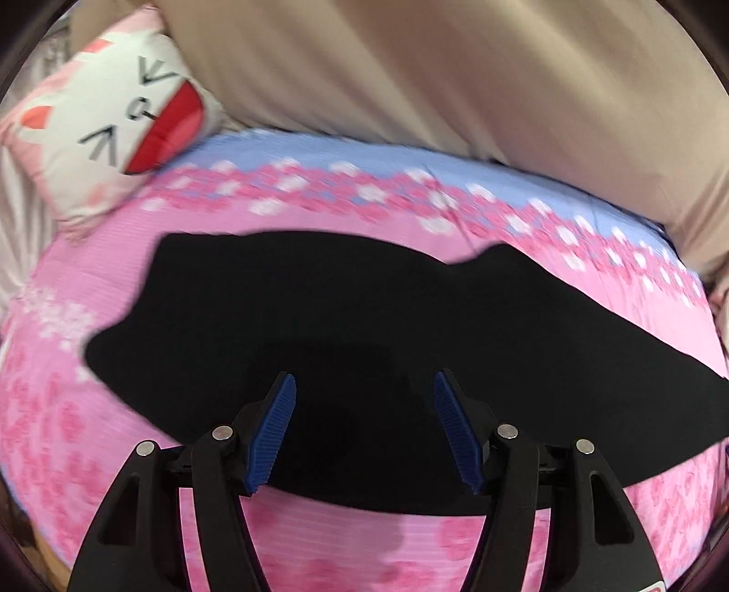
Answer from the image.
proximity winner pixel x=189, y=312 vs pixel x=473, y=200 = Pixel x=189, y=312
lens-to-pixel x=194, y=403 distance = 16 centimetres
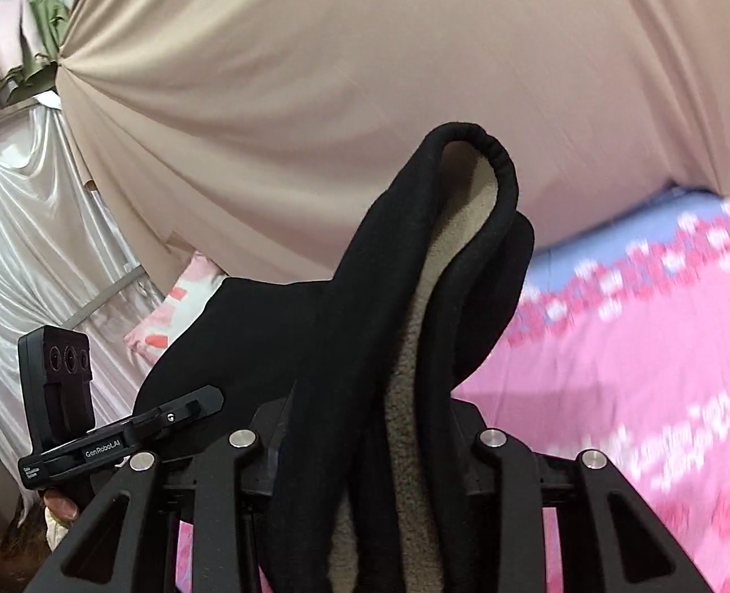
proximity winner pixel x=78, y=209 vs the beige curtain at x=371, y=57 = The beige curtain at x=371, y=57
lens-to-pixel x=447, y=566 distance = 5 centimetres
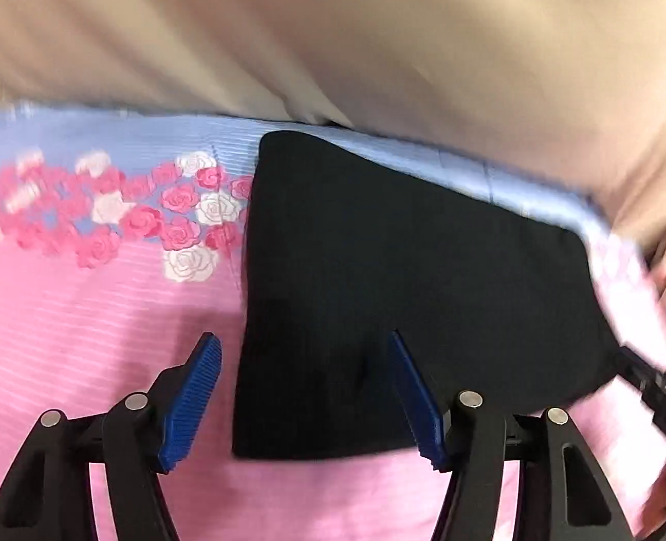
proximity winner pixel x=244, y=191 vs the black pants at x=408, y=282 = The black pants at x=408, y=282
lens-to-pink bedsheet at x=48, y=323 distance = 14 centimetres
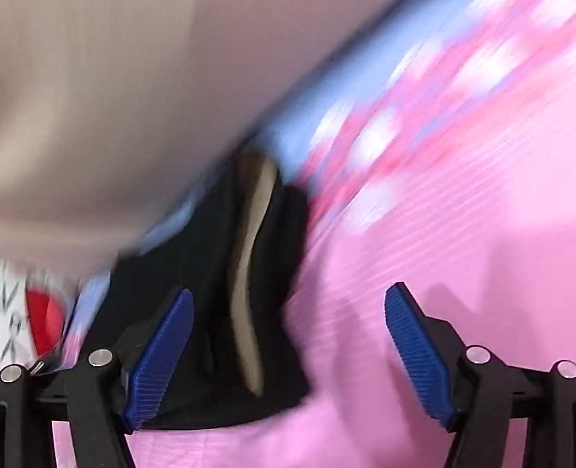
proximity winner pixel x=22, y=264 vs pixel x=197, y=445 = Pixel x=197, y=445
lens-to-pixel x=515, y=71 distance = 16 centimetres
